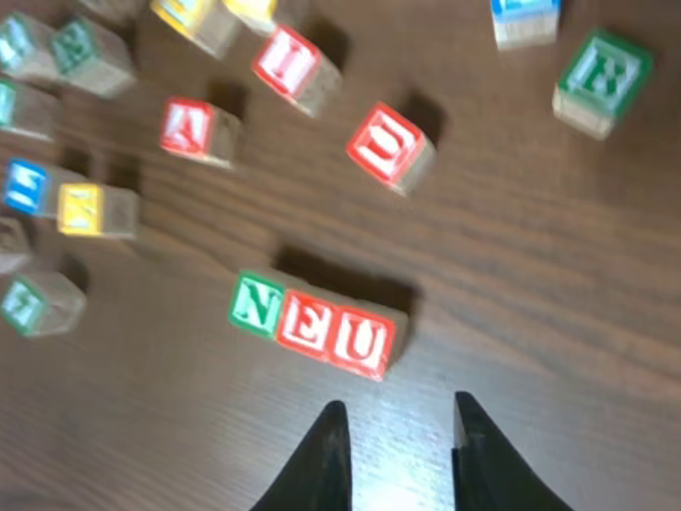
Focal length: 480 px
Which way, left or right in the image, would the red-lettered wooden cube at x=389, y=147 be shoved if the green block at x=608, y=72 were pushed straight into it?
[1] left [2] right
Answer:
1
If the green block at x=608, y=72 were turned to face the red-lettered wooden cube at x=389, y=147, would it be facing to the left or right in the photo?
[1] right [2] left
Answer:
2
